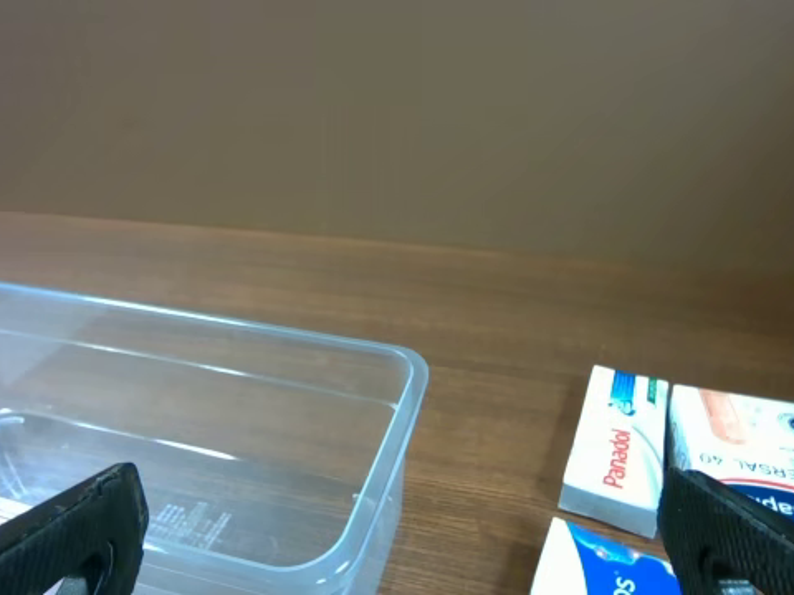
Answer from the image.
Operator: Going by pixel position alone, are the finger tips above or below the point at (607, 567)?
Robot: Above.
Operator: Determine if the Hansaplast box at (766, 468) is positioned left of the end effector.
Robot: No.
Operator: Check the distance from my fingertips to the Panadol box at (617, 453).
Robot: 24.7 cm.
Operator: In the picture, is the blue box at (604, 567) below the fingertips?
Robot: Yes.
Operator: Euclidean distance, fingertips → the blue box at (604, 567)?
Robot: 18.9 cm.
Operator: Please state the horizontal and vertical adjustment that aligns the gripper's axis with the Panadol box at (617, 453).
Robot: Right by 11.4 cm, down by 13.8 cm.
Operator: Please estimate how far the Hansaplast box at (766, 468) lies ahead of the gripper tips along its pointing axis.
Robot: 14.8 cm.
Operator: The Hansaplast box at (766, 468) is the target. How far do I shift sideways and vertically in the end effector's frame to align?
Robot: Right by 18.5 cm, down by 12.9 cm.
